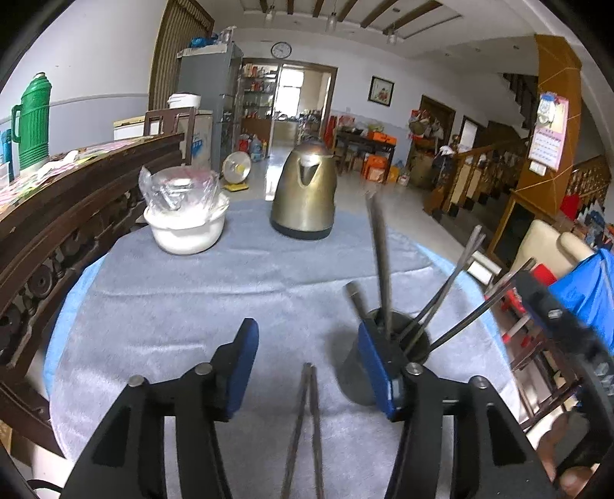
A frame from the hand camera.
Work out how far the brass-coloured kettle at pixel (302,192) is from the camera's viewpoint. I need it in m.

0.486 m

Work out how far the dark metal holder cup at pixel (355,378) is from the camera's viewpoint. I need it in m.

0.230 m

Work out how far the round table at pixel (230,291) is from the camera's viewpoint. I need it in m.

0.373 m

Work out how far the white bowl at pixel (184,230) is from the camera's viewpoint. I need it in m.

0.379 m

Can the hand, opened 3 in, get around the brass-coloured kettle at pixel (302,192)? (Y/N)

N

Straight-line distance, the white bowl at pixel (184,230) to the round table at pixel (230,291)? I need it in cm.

14.0 cm

